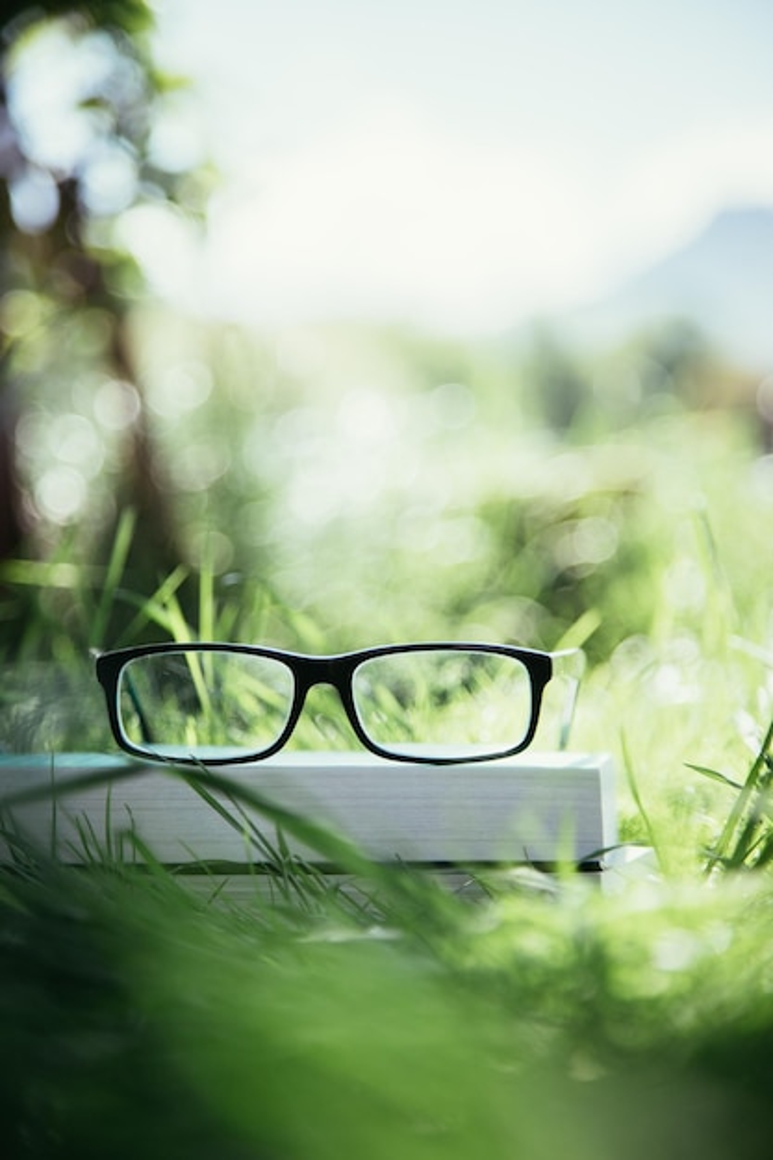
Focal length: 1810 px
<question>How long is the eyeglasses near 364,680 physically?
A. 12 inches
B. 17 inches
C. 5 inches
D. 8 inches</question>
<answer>C.</answer>
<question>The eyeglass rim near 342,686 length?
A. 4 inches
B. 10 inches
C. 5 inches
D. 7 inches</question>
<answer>C.</answer>
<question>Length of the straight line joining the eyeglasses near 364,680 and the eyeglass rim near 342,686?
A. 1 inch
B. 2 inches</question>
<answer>B.</answer>
